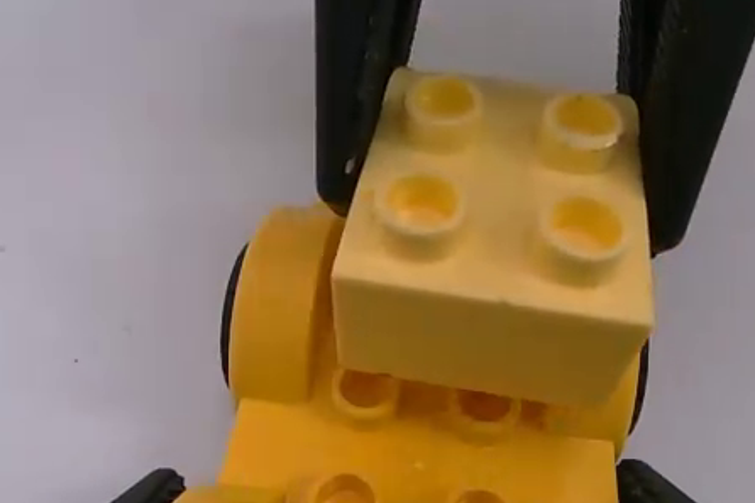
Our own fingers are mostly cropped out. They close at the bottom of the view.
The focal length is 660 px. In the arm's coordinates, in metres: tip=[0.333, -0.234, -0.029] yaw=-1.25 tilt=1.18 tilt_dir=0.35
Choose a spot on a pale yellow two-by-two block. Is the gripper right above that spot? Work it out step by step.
Pale yellow two-by-two block: at (496, 180)
Going straight down, the gripper lands at: (395, 502)
Gap right in the image ≈ 0.014 m
Gap up in the image ≈ 0.021 m
Image right, in the arm's axes = (cos(yaw), sin(yaw)) = (cos(-1.25), sin(-1.25)) = (0.315, -0.949)
Image up, in the arm's axes = (-sin(yaw), cos(yaw)) = (0.949, 0.315)
Move = gap right * image right + gap up * image up = 0.014 * (0.315, -0.949) + 0.021 * (0.949, 0.315) = (0.024, -0.007) m
Goal = tip + move = (0.333, -0.234) + (0.024, -0.007) = (0.357, -0.241) m
Length of the move = sqrt(0.024^2 + (-0.007)^2) = 0.025 m
Lined up (within 0.02 m)? 0.025 >= 0.02, so no
